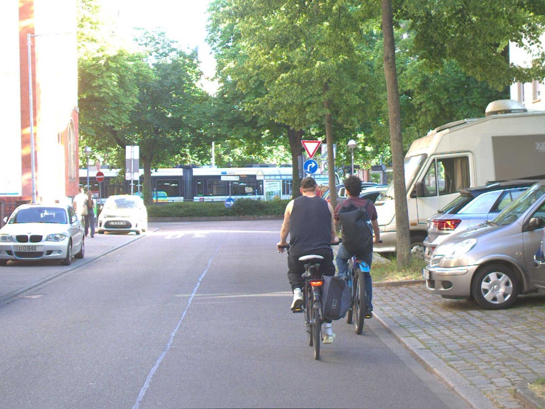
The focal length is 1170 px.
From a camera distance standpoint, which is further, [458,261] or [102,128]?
[102,128]

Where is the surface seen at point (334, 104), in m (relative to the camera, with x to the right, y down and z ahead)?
(1.89, -3.03, 35.42)

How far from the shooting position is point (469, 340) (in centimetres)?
1225

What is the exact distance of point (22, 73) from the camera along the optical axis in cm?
4379

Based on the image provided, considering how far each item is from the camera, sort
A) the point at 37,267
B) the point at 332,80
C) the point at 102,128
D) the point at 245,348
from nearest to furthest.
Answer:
the point at 245,348, the point at 37,267, the point at 332,80, the point at 102,128

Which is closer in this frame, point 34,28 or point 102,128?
point 34,28

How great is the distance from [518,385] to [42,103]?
3389cm

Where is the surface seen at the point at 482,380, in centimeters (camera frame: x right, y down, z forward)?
(175, 145, 972)

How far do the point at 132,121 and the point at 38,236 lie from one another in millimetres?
32076

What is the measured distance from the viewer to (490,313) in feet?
48.3

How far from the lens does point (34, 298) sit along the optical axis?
1938 centimetres

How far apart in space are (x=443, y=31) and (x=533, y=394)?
1247 cm

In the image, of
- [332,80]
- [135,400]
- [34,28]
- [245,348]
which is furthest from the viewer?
[34,28]

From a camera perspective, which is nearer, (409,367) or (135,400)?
(135,400)

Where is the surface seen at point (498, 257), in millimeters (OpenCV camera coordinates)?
(2784, 653, 14382)

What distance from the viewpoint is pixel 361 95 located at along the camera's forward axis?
112 feet

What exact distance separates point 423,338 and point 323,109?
815 inches

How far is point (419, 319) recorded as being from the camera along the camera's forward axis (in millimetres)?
14539

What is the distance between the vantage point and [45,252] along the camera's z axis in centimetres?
2620

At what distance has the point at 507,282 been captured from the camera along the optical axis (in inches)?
571

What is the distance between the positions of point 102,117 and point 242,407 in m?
50.3

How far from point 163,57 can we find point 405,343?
55.4 meters

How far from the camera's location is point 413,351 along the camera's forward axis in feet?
39.4
